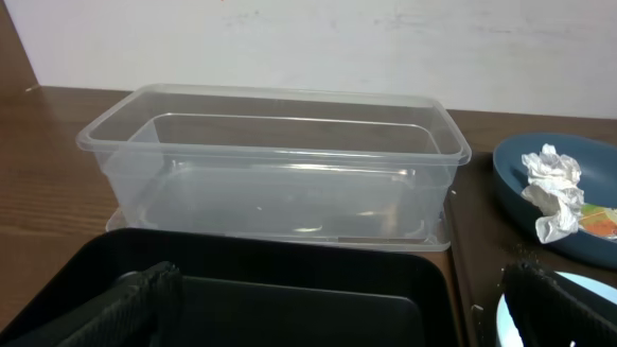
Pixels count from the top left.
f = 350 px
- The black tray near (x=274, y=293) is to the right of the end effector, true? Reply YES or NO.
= NO
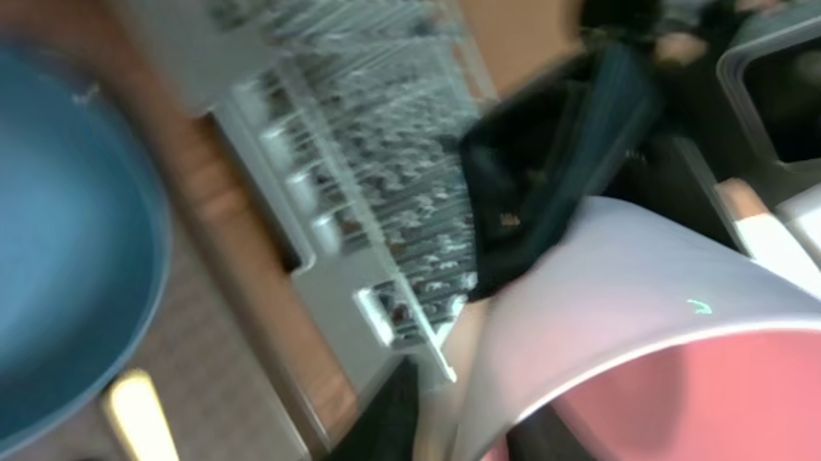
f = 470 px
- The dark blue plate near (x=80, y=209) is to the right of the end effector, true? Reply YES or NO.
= NO
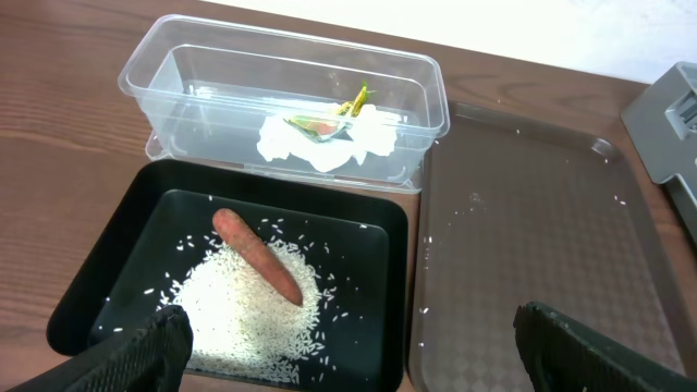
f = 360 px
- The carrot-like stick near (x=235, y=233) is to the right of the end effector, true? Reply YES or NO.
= NO
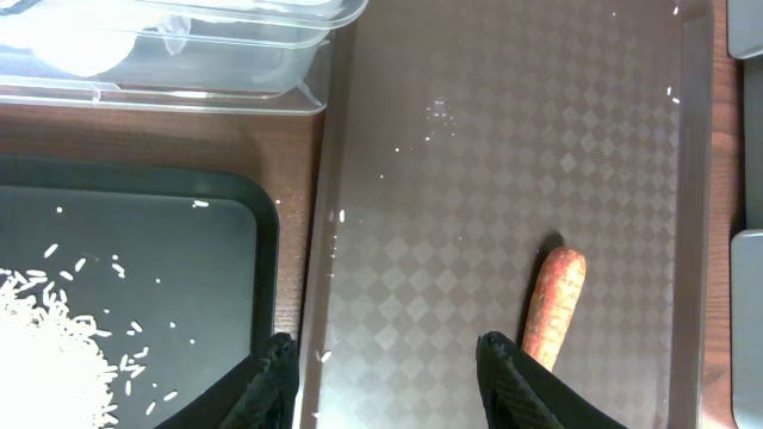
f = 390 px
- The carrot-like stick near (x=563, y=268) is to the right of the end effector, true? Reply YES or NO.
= YES
